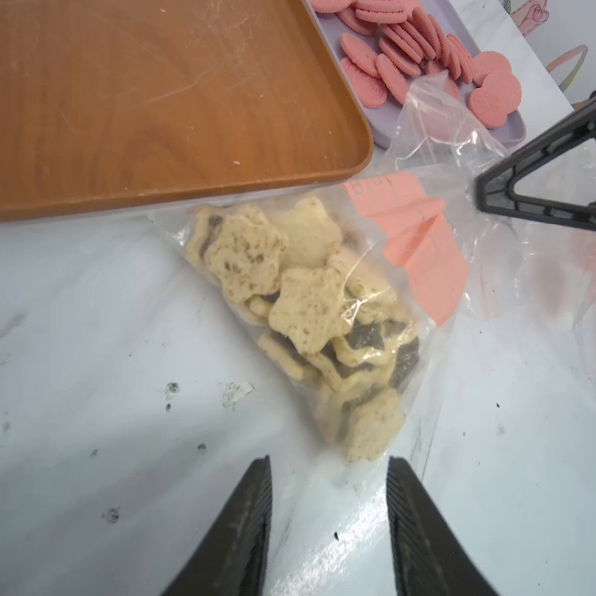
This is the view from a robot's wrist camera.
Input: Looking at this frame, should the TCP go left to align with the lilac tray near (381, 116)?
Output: No
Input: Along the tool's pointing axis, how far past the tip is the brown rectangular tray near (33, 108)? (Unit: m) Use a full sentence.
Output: Depth-wise, along the approach, the brown rectangular tray near (33, 108) lies in front of the fingers by 0.093 m.
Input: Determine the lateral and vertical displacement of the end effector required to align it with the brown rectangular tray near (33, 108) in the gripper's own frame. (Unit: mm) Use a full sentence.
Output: Aligning the claw with the brown rectangular tray near (33, 108) in the end effector's frame takes 124 mm left and 89 mm up.
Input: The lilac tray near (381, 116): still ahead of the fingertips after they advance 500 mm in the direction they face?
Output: No
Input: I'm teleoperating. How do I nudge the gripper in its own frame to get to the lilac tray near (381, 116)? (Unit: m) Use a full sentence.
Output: Using the gripper's own axes, the move from the fingertips to the lilac tray near (381, 116) is 0.037 m right, 0.083 m up and 0.215 m forward.
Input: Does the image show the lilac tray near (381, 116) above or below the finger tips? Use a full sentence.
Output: In the image, the lilac tray near (381, 116) is above the finger tips.
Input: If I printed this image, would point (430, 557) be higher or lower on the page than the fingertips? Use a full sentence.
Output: In the image, point (430, 557) appears lower than the fingertips.
